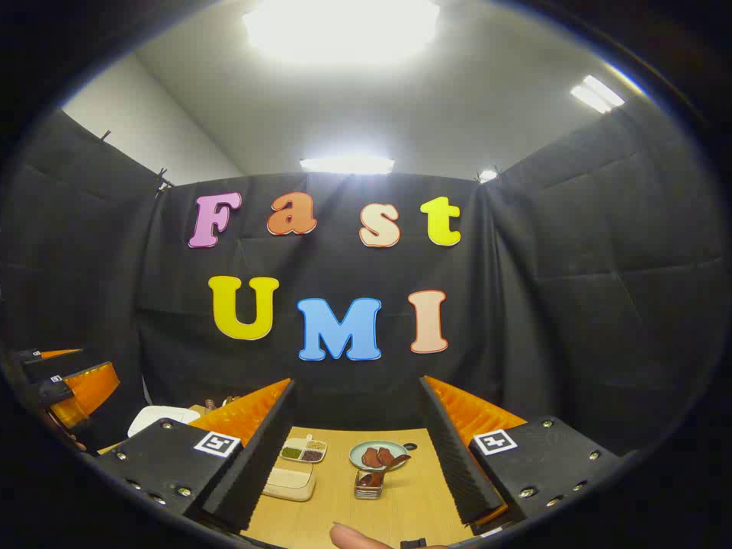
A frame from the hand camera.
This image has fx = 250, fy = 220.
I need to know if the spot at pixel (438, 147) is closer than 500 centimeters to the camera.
yep
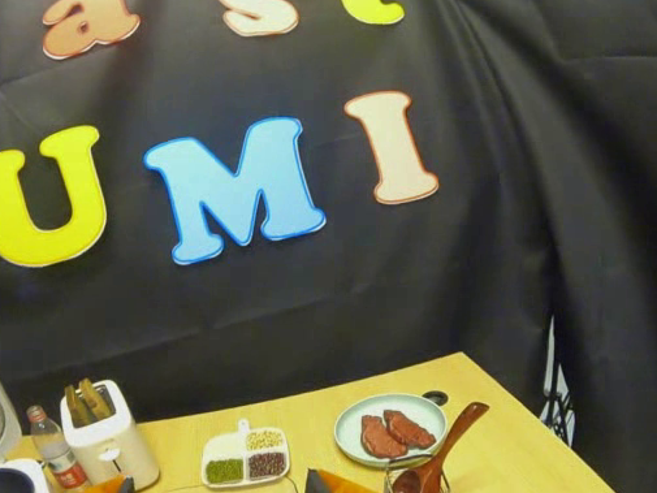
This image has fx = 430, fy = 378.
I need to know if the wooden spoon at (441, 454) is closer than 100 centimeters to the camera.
yep
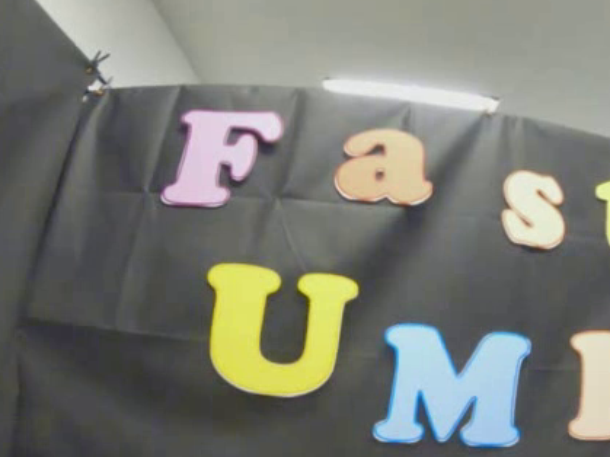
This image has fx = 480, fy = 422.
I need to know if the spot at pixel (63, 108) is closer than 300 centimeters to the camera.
yep
